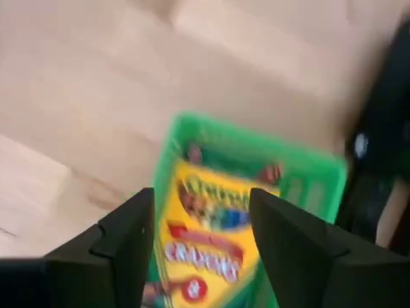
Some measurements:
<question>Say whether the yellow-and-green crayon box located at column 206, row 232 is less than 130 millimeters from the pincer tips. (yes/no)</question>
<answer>yes</answer>
